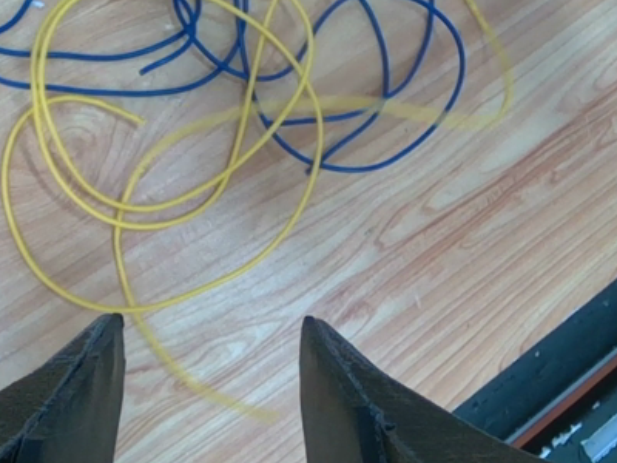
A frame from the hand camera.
> Compare the depth of the spot at (224, 454) and the spot at (611, 420); which is closer to the camera?
The spot at (224, 454)
> what is distance of the spot at (431, 273) to the camera
Report lengths in metres.
0.271 m
> Using depth, how far is the spot at (235, 377) from the spot at (165, 209)? Report lengths in metres.
0.066 m
